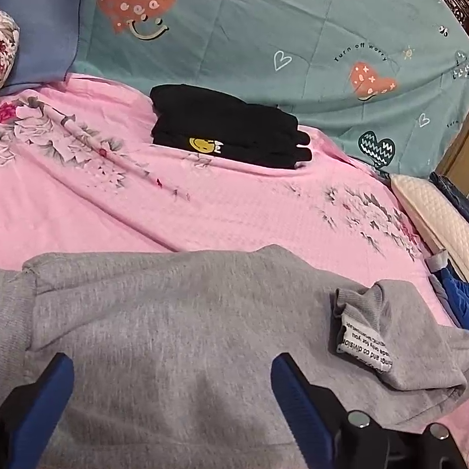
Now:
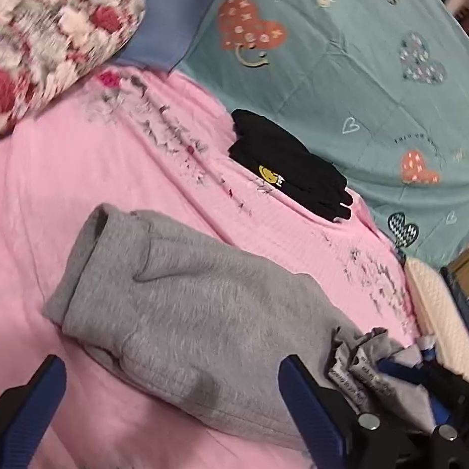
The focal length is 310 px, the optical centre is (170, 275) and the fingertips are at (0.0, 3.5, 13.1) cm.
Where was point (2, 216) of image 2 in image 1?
out of view
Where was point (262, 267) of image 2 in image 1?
[196, 269]
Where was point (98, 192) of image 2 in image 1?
[3, 246]
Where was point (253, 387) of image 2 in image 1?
[217, 422]
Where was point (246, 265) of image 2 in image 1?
[168, 279]
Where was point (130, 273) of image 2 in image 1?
[16, 349]
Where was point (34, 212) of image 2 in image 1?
out of view
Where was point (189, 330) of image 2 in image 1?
[113, 385]
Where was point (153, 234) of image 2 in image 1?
[39, 289]
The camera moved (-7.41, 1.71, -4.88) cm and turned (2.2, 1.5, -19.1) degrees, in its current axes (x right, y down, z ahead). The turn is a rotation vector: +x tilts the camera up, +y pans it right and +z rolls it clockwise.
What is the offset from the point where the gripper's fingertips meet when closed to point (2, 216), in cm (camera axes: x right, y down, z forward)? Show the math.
Match in image 1: out of view, so can't triangulate
Estimated depth ≈ 22.5 cm
Right of the camera ≈ -13.8 cm
Down from the camera ≈ -4.8 cm
From the fingertips = (right, down, depth) − fingertips = (-13.8, -4.8, 22.5) − (0.0, 3.5, 13.1) = (-13.8, -8.3, 9.4) cm
If I closed now, would that point be between the fingertips? no
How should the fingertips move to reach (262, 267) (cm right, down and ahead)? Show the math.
Match in image 1: (196, 269)
Lens distortion: small
Corrected for the turn = (196, 269) rotated by (-2.2, -1.5, 19.1) degrees = (187, 288)
Shift in x = 187 − 262 = -75 px
Pixels from centre = 187 − 170 = 17 px
Depth = (focal length × move right − pixels from centre × move ahead) ÷ shift = (310 × (-7.41) − 17 × (-4.88)) ÷ (-75) = (-2297.1 − (-82.96)) ÷ (-75) = -2214.14 ÷ (-75) = 29.5 cm
Right of the camera ≈ 9.1 cm
Down from the camera ≈ -0.7 cm
From the fingertips = (right, down, depth) − fingertips = (9.1, -0.7, 29.5) − (0.0, 3.5, 13.1) = (9.1, -4.2, 16.4) cm
If I closed now, would that point be between the fingertips? no
